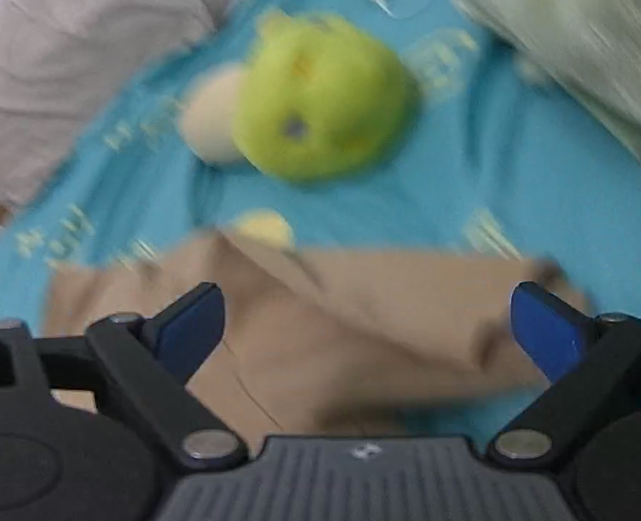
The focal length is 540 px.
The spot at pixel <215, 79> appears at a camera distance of 39 cm.
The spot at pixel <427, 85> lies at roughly 35 cm from the camera.
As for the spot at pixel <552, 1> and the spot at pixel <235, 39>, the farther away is the spot at pixel <235, 39>.
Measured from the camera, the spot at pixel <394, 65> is 33 cm away.
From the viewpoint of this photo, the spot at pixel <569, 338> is 10 cm away.
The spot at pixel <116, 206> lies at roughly 50 cm from the camera.
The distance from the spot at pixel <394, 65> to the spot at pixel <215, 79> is 15 cm.
